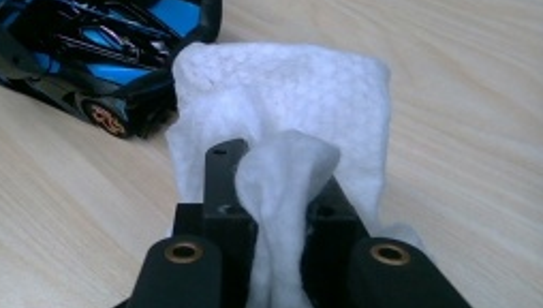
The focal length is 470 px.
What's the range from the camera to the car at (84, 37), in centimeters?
Looks like 18.6 centimeters.

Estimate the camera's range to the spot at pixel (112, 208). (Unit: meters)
About 0.173 meters.

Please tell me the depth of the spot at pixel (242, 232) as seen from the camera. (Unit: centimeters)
Depth: 7.7 centimeters.

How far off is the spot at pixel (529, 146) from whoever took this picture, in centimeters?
About 18.2 centimeters from the camera.

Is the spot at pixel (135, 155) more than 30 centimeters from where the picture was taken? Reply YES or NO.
NO.

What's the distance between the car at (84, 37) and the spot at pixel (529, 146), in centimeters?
17.8 centimeters or so.

